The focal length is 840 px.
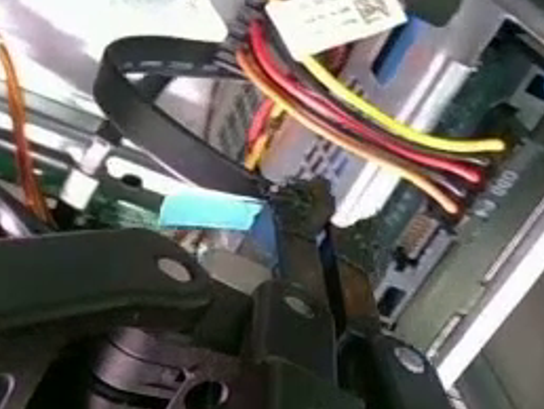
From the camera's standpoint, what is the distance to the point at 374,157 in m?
0.165

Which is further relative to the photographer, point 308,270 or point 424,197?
point 424,197

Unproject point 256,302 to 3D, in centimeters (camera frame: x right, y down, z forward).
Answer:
(-0.2, 1.4, 11.9)

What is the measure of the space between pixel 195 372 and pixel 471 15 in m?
0.101

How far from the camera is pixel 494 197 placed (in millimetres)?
164

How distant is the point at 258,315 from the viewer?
4.46 inches

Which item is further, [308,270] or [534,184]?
[534,184]

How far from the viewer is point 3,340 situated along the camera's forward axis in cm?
8.7

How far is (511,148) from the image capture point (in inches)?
6.35

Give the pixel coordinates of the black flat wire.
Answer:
(150, 68)

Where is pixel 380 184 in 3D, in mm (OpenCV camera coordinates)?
(22, -4, 178)

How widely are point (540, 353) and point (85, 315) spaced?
19.7 centimetres

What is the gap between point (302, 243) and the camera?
0.143 metres

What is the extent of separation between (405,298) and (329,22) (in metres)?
0.062

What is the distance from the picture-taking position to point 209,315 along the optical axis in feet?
0.379

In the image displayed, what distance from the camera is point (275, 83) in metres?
0.168

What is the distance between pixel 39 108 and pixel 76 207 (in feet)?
0.197

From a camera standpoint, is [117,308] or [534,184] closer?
[117,308]
